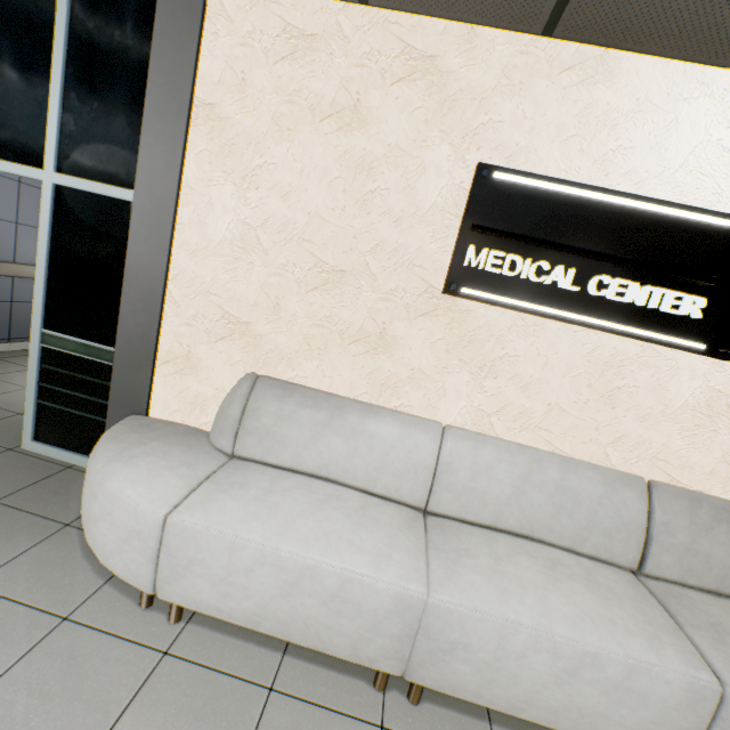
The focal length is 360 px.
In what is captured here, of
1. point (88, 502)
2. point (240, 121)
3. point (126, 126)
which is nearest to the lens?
point (88, 502)

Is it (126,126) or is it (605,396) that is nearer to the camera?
(605,396)

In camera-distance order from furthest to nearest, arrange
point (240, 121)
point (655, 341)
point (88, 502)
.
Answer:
point (240, 121) → point (655, 341) → point (88, 502)

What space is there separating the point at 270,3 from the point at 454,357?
2325mm

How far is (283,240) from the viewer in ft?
7.54

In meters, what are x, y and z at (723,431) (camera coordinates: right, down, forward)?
(2.11, 0.39, 2.15)

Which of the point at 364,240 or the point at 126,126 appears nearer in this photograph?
the point at 364,240

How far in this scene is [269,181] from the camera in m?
2.26

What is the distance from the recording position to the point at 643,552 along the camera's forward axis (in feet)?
6.69

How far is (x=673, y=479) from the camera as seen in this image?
7.29 ft

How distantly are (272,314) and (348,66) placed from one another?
151 centimetres

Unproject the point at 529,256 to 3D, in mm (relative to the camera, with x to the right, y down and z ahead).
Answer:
(943, -623, 2088)

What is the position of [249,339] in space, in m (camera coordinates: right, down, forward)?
(-0.77, -0.17, 2.42)

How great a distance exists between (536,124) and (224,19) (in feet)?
6.31

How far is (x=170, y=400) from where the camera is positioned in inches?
101

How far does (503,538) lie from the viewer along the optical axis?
201 centimetres

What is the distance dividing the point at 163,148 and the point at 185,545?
90.4 inches

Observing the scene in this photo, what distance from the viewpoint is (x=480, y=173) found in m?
2.06

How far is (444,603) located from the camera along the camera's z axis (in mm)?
1543

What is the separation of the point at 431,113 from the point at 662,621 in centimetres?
284

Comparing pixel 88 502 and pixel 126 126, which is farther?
pixel 126 126

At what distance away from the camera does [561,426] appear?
7.41ft

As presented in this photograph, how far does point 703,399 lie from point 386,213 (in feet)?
7.10
